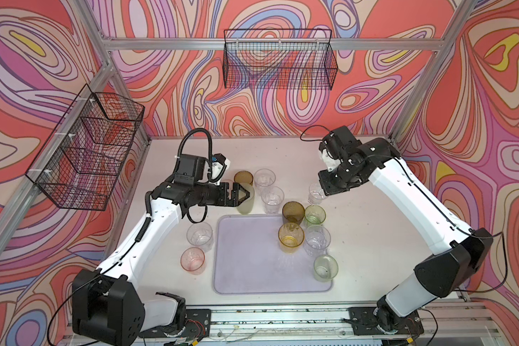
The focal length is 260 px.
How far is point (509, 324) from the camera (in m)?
0.70
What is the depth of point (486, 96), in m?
0.76
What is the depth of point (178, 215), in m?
0.55
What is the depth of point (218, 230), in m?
0.93
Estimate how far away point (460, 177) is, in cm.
85.6
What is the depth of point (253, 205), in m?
0.98
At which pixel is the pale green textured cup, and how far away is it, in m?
(325, 266), 0.847 m
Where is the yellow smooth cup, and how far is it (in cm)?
(290, 235), 91.6 cm
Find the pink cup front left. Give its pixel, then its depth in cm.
(193, 260), 86.0 cm
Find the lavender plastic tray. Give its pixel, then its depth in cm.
(249, 257), 87.0 cm
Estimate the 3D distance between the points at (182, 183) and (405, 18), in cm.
89.3
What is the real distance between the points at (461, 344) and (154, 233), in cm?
88.0
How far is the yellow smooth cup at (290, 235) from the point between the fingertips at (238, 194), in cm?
26.2
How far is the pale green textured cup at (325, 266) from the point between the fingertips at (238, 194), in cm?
37.3
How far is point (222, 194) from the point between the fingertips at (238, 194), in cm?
10.7
